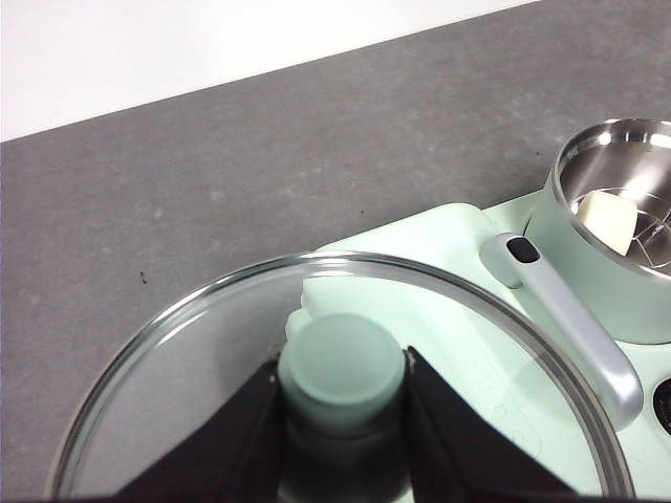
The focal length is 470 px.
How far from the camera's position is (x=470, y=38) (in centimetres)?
70.1

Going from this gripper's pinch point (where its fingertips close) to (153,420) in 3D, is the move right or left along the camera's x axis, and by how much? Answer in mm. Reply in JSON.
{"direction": "left", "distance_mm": 61}

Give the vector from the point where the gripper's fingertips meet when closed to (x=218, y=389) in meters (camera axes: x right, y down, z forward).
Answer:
(-0.043, 0.017, 0.040)

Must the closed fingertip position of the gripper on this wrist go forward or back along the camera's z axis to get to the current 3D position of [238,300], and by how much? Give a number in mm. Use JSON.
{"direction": "forward", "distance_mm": 53}

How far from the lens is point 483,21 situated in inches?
28.63

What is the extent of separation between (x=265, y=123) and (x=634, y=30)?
0.56m

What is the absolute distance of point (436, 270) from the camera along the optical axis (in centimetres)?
18.3

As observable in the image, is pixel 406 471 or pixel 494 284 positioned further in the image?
pixel 494 284

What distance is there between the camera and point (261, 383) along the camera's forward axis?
0.330ft

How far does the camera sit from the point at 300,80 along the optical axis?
0.66 metres

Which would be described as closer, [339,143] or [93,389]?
[93,389]

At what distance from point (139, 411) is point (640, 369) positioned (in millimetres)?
343

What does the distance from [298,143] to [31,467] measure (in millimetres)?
413

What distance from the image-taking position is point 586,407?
14.9 cm

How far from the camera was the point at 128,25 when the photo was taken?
0.55 m

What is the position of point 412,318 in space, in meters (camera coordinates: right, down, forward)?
(0.026, 0.025, 0.181)

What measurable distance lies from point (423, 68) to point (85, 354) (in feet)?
1.77

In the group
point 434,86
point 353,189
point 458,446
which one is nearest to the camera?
point 458,446

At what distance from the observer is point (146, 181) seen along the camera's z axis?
0.55 m

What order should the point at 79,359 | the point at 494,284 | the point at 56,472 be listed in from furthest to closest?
1. the point at 79,359
2. the point at 494,284
3. the point at 56,472

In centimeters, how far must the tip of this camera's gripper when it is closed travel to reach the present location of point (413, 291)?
6.3

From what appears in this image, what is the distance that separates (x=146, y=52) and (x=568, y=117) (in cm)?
52.3

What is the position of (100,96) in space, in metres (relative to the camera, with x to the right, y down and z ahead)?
(-0.305, -0.195, 0.600)

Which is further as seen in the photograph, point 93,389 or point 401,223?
point 401,223

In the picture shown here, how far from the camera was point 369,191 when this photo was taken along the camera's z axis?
1.744 ft

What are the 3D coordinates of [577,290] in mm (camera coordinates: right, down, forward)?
(170, 28, 349)
